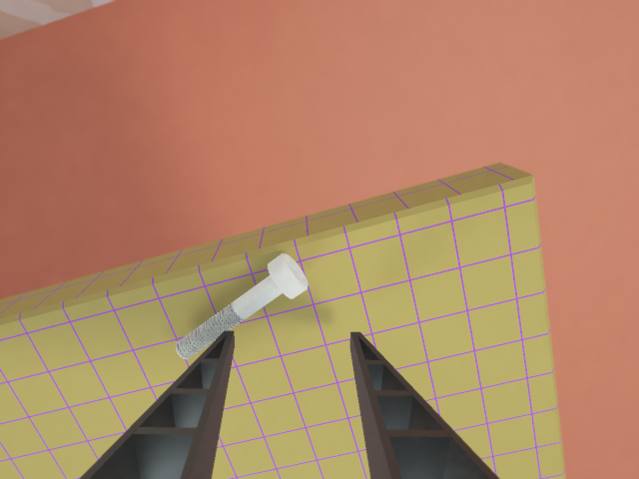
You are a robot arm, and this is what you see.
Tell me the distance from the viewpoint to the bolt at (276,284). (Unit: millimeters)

Estimated at 146 millimeters.

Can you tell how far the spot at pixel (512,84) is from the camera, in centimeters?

That's 77.2 centimeters.

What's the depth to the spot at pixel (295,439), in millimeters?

I'd estimate 187 millimeters.

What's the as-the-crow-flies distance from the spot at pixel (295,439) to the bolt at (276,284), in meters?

The distance is about 0.082 meters.

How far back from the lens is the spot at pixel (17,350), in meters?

Approximately 0.166 meters.

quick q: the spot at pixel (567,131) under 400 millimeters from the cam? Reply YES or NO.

NO

